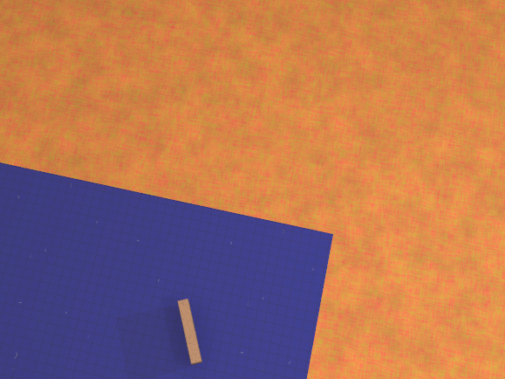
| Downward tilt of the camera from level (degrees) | 73 |
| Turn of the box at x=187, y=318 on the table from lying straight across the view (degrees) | 76 |
